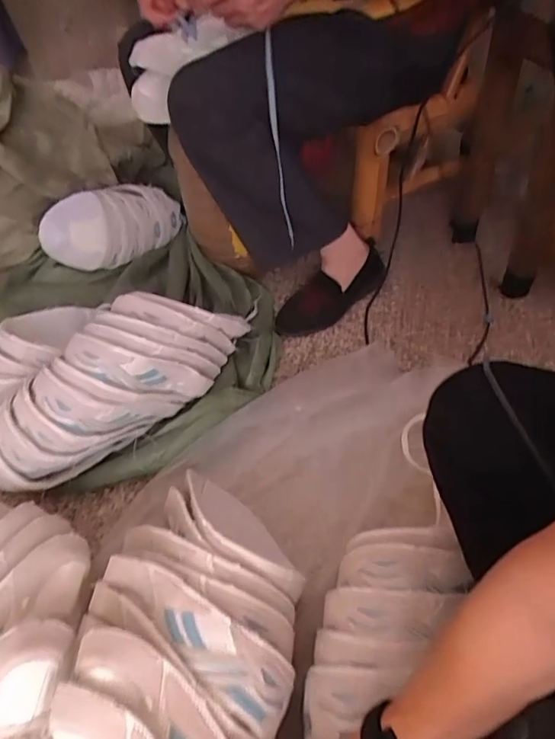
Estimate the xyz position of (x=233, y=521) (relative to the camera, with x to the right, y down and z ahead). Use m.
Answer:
(-0.060, 0.208, 0.701)

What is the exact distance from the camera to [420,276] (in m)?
0.99

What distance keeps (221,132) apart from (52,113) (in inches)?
18.91

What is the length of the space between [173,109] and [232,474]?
1.773 ft

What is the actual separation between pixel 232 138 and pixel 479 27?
1.445 ft

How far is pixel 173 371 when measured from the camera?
727 millimetres

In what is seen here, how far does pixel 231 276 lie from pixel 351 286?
222 mm

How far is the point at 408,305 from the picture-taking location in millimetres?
952

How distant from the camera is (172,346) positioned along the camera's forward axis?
2.390 feet

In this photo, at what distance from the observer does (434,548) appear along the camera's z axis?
514mm

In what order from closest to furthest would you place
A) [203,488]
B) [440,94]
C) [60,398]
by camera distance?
[60,398] → [203,488] → [440,94]

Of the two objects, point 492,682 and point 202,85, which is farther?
point 202,85

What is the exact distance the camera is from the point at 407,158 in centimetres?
97.1

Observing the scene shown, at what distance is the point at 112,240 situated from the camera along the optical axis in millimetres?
1018

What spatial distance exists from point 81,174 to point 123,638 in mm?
941

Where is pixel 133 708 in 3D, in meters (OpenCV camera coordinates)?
(-0.120, 0.282, 0.427)

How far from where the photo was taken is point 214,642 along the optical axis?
464mm

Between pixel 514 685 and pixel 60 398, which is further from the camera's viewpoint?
pixel 60 398

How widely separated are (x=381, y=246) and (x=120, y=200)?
1.683ft

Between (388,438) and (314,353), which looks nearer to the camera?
(388,438)

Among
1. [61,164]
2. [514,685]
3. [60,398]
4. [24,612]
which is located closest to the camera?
[514,685]

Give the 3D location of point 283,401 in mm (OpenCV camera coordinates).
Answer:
(10, 48, 767)

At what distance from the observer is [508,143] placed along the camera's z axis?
101.1 cm
